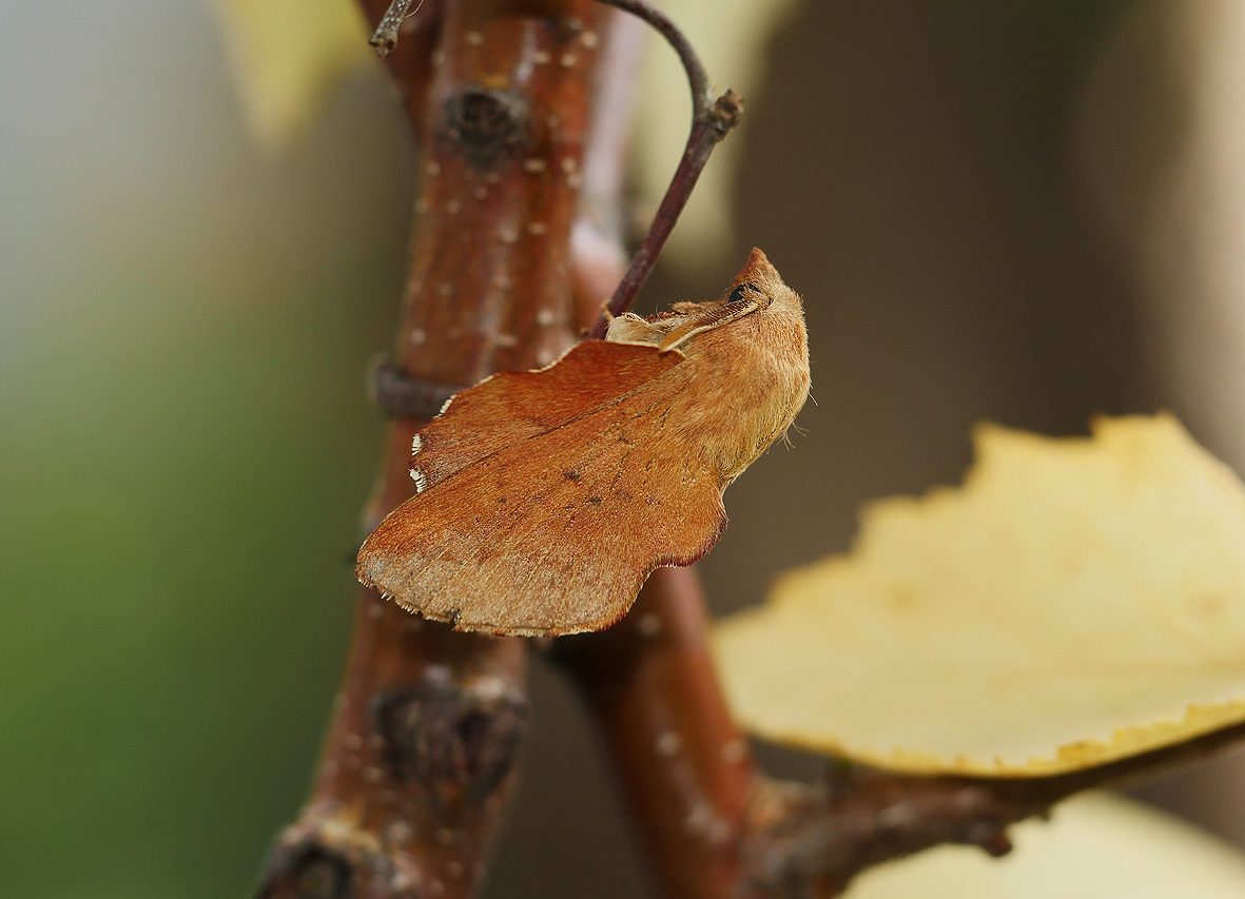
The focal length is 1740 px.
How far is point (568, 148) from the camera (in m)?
0.10
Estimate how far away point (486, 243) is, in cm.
9.5
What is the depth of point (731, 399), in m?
0.07
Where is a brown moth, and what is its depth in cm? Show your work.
Position in the image: (594, 466)
Opposite edges: (396, 601), (803, 320)
Size in the image = sqrt((803 - 396)^2 + (601 - 320)^2) = 495 px
True size ≈ 2.0 cm
Depth = focal length * true size / size in the image = 1740 * 2.0 / 495 = 7.0 cm
